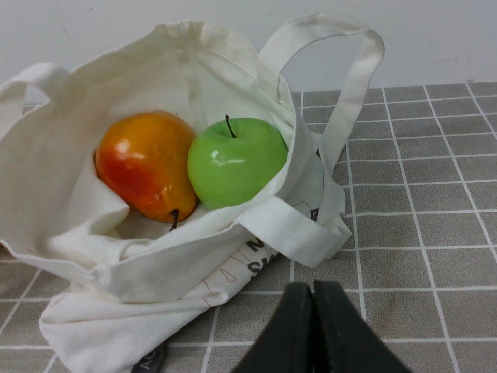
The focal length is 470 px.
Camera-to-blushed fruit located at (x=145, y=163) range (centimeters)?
34.4 centimeters.
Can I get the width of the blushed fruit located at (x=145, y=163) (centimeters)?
8.7 centimeters
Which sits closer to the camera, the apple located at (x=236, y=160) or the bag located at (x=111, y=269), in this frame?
The bag, it seems.
